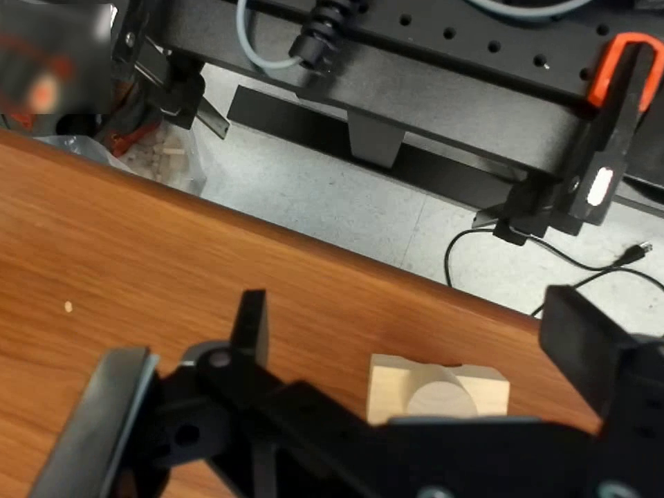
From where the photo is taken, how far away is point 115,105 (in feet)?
3.438

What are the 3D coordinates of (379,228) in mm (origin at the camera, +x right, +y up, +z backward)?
(100, 43, -1075)

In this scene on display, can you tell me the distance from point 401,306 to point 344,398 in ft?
0.196

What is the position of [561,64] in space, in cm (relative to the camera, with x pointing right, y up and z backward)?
(12.8, 10.3, -28.6)

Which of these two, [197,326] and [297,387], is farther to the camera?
[197,326]

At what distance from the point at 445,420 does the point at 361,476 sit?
3.0 centimetres

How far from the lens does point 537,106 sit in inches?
11.73

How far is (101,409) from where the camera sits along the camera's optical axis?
0.096 m

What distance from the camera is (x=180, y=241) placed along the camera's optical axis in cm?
29.1

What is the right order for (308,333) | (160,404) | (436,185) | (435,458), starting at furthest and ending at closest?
(436,185)
(308,333)
(160,404)
(435,458)

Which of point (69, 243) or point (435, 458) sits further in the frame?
point (69, 243)

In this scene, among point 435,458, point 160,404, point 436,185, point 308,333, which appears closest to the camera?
point 435,458

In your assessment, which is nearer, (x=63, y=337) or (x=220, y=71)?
(x=63, y=337)

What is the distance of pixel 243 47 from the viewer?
0.994 feet

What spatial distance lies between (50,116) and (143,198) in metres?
0.787

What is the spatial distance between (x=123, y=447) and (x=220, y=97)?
1.123 meters

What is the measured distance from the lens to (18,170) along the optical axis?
0.981 ft

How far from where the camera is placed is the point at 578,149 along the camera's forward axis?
0.958 feet

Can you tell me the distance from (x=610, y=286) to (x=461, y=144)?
2.758 ft

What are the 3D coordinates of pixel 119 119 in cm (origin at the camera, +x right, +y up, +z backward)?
(-45.1, 27.5, -106.9)

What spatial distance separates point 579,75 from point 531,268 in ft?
2.600

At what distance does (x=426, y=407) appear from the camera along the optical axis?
0.239 metres

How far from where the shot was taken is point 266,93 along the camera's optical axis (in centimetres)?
109.4
